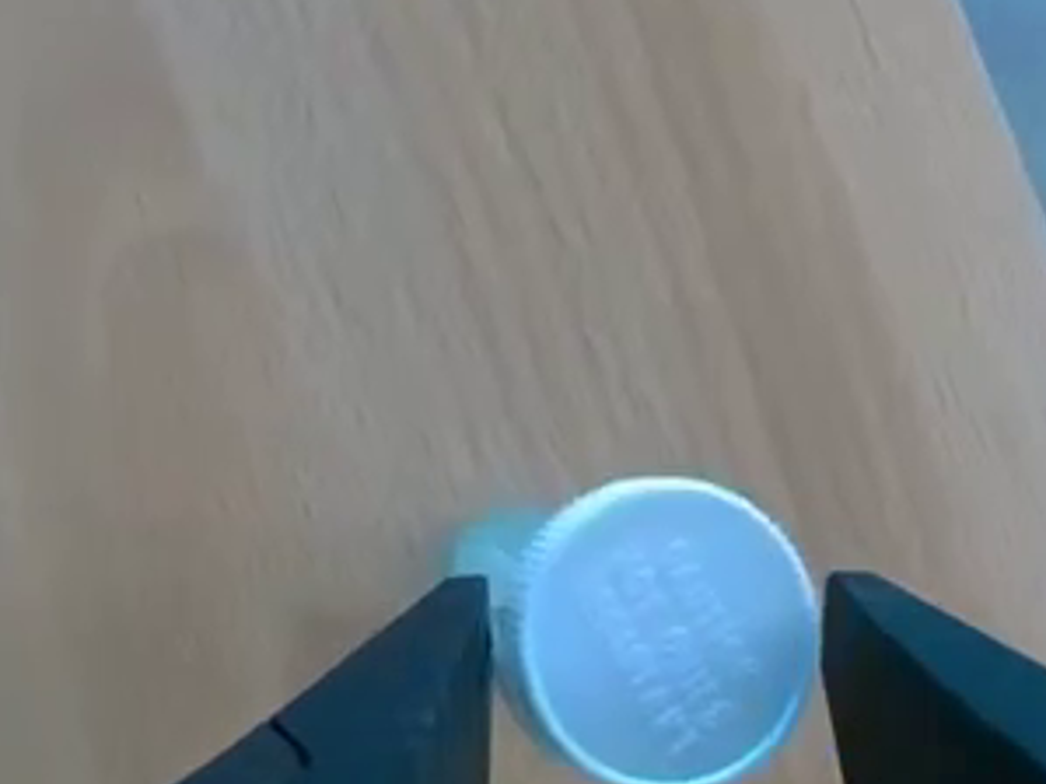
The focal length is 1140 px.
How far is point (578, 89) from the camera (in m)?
0.156
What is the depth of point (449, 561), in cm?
14.8
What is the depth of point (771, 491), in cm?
16.0
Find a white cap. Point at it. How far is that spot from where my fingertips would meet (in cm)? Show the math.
Where the fingertips would meet: pixel (677, 618), depth ≈ 10.9 cm
White cap: pixel (659, 621), depth ≈ 10.0 cm
Forward = object depth - fingertip depth = 10.0 - 10.9 = -0.9 cm
Right of the fingertips ≈ -0.2 cm
Down from the fingertips ≈ -0.1 cm
Distance = √(forward² + right² + down²) = √((-0.9)² + (-0.2)² + (-0.1)²) = 0.9 cm
